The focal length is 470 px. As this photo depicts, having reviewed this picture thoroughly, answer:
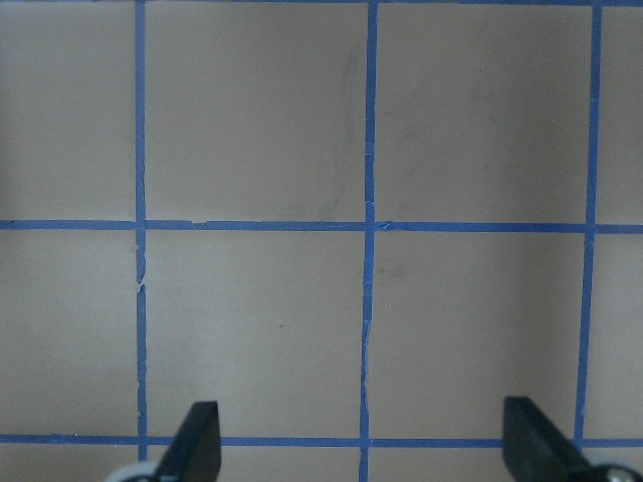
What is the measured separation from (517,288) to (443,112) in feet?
0.673

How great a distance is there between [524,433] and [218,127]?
0.435m

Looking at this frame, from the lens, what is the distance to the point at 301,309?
0.504m

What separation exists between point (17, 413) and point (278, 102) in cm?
44.2

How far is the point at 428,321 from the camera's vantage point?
1.660 ft

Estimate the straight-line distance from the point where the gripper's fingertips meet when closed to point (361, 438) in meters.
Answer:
0.387

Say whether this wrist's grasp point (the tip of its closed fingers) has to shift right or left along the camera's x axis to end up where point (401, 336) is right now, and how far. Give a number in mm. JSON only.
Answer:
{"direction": "right", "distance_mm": 73}

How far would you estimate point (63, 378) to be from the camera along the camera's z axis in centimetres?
50.6

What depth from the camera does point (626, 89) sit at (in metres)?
0.491

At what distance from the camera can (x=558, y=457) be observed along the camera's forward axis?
4.39 inches

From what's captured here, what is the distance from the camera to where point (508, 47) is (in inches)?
19.21

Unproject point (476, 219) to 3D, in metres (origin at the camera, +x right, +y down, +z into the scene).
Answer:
(0.165, -0.025, 0.499)

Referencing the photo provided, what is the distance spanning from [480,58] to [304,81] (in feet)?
0.611

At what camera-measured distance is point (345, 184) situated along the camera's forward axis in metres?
0.496

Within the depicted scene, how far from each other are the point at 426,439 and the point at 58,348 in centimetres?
41.4

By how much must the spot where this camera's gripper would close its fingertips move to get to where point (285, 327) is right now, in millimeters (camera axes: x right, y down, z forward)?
(-52, 34, 345)

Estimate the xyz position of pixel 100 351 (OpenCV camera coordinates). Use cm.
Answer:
(-24.1, 11.9, 50.5)

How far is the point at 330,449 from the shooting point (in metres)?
0.513

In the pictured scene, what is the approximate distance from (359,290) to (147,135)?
0.279m

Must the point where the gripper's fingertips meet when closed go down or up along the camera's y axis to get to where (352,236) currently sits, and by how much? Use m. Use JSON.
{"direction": "up", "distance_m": 0.065}

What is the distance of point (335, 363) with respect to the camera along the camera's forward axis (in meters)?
0.508

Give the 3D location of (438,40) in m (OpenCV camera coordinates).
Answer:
(0.121, -0.212, 0.487)
